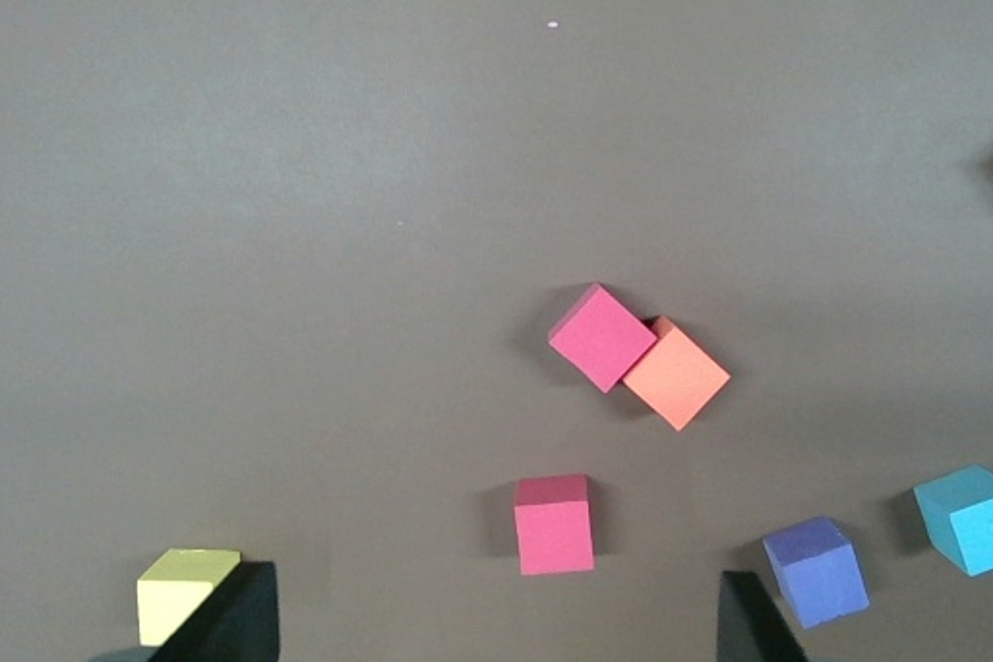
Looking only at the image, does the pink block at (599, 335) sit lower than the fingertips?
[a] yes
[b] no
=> [b] no
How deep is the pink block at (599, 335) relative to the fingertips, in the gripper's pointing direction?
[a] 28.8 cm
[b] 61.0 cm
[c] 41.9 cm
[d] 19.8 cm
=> [c] 41.9 cm
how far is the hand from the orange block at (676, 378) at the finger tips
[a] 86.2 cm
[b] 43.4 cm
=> [b] 43.4 cm
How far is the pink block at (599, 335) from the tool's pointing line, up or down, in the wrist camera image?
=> 1.6 cm up
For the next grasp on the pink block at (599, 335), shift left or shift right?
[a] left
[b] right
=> [b] right
